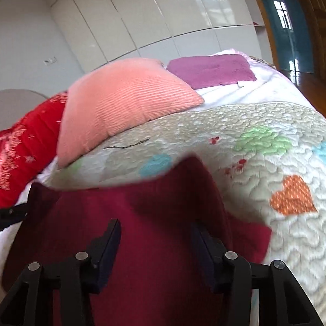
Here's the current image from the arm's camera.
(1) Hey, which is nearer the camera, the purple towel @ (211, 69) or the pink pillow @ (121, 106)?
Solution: pink pillow
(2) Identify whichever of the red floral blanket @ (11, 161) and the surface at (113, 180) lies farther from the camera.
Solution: red floral blanket @ (11, 161)
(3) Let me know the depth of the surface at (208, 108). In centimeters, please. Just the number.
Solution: 37.3
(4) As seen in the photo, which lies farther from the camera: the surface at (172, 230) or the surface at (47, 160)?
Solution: surface at (47, 160)
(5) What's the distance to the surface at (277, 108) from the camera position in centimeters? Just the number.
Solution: 28.0
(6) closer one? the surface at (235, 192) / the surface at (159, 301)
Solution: surface at (159, 301)
